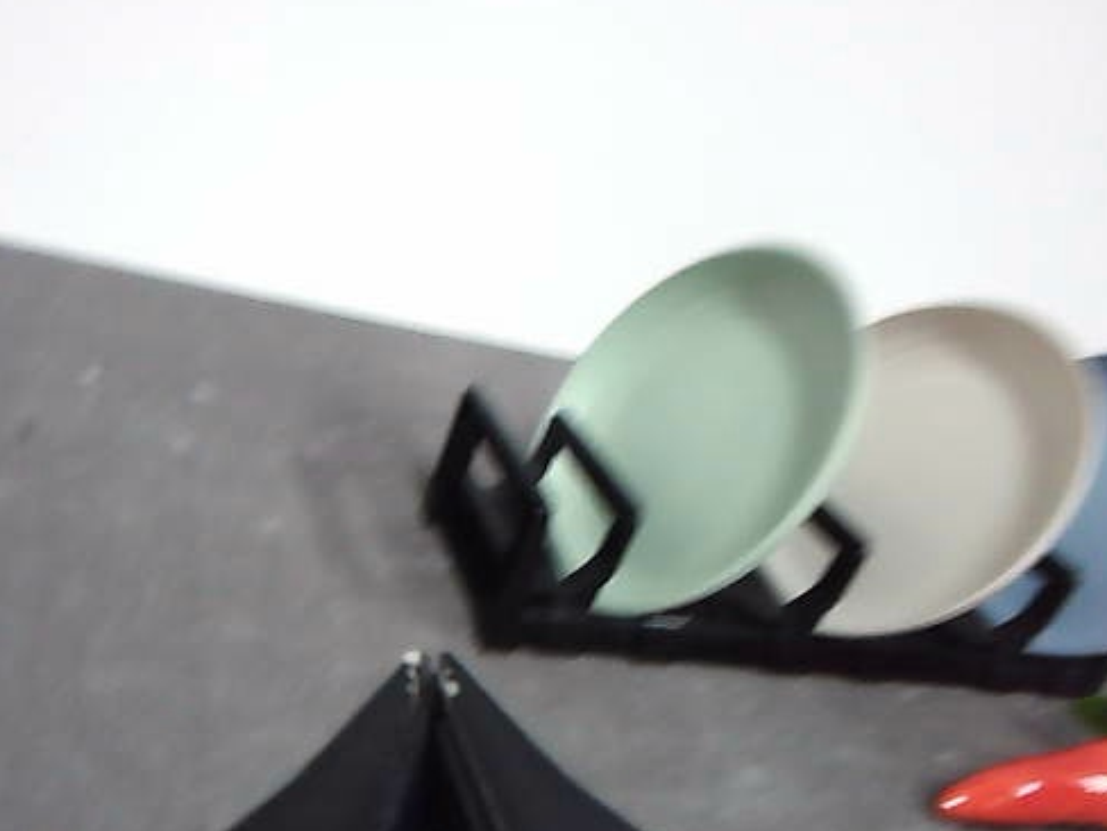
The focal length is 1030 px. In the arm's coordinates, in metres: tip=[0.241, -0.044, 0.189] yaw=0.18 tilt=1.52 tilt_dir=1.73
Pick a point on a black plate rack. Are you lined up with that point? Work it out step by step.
Black plate rack: pixel (518, 532)
Going straight down, the gripper lands: below the image
Gap right in the image ~ 0.075 m
Gap up in the image ~ 0.299 m
Image right, in the arm's axes = (cos(yaw), sin(yaw)) = (cos(0.18), sin(0.18)) = (0.984, 0.179)
Image up, in the arm's axes = (-sin(yaw), cos(yaw)) = (-0.179, 0.984)
Move = gap right * image right + gap up * image up = 0.075 * (0.984, 0.179) + 0.299 * (-0.179, 0.984) = (0.020, 0.308) m
Target = tip + move = (0.241, -0.044) + (0.020, 0.308) = (0.261, 0.264) m
Distance to move = sqrt(0.020**2 + 0.308**2) = 0.309 m
Lined up (within 0.02 m)? 0.309 >= 0.02, so no
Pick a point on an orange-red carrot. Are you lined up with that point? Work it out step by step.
Orange-red carrot: pixel (1051, 788)
Going straight down, the gripper lands: below the image
Gap right in the image ~ 0.336 m
Gap up in the image ~ 0.259 m
Image right, in the arm's axes = (cos(yaw), sin(yaw)) = (cos(0.18), sin(0.18)) = (0.984, 0.179)
Image up, in the arm's axes = (-sin(yaw), cos(yaw)) = (-0.179, 0.984)
Move = gap right * image right + gap up * image up = 0.336 * (0.984, 0.179) + 0.259 * (-0.179, 0.984) = (0.284, 0.315) m
Target = tip + move = (0.241, -0.044) + (0.284, 0.315) = (0.525, 0.271) m
Distance to move = sqrt(0.284**2 + 0.315**2) = 0.424 m
Lined up (within 0.02 m)? 0.424 >= 0.02, so no
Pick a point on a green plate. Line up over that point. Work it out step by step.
Green plate: pixel (713, 455)
Going straight down, the gripper lands: below the image
Gap right in the image ~ 0.171 m
Gap up in the image ~ 0.367 m
Image right, in the arm's axes = (cos(yaw), sin(yaw)) = (cos(0.18), sin(0.18)) = (0.984, 0.179)
Image up, in the arm's axes = (-sin(yaw), cos(yaw)) = (-0.179, 0.984)
Move = gap right * image right + gap up * image up = 0.171 * (0.984, 0.179) + 0.367 * (-0.179, 0.984) = (0.103, 0.392) m
Target = tip + move = (0.241, -0.044) + (0.103, 0.392) = (0.344, 0.348) m
Distance to move = sqrt(0.103**2 + 0.392**2) = 0.405 m
Already lined up (within 0.02 m)? 0.405 >= 0.02, so no
